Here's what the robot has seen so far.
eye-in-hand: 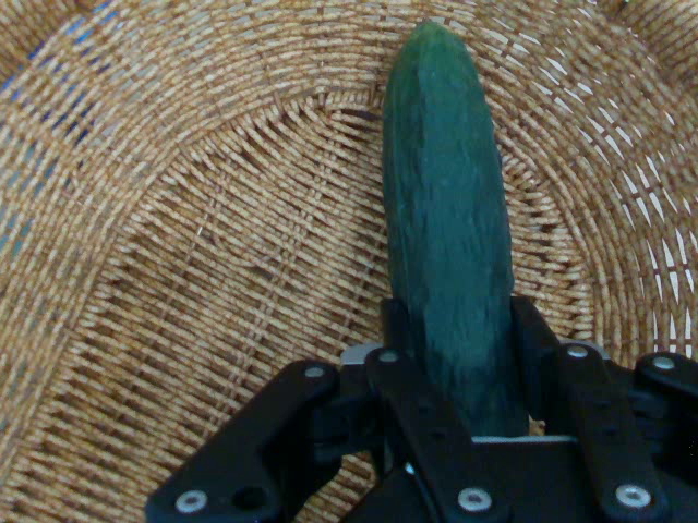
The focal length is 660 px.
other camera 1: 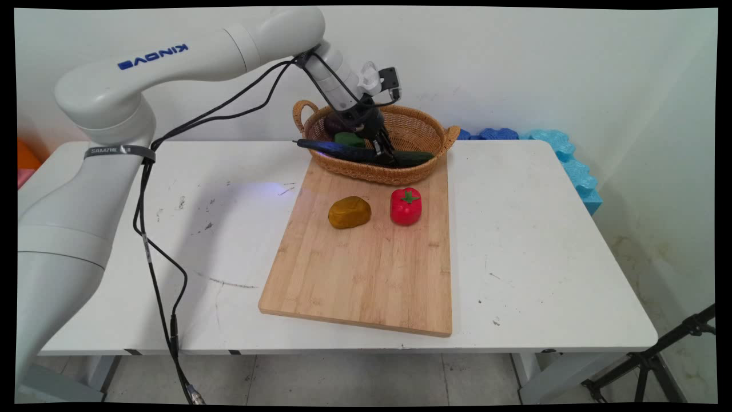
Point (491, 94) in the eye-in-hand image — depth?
Roughly 9.1 inches.
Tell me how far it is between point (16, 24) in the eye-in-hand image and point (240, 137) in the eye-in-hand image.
Roughly 3.1 inches.
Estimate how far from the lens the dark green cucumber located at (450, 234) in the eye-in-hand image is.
Roughly 7.1 inches.
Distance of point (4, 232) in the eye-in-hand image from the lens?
Roughly 8.9 inches.
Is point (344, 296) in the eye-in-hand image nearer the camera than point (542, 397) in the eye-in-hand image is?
Nope.
